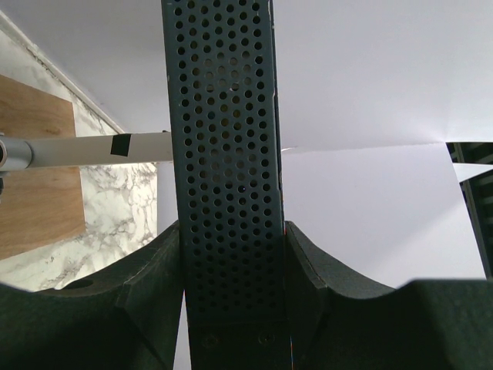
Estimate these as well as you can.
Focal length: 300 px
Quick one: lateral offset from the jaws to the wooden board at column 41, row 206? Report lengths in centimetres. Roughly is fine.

left 28 cm

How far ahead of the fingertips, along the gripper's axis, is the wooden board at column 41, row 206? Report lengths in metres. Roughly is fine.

0.17 m

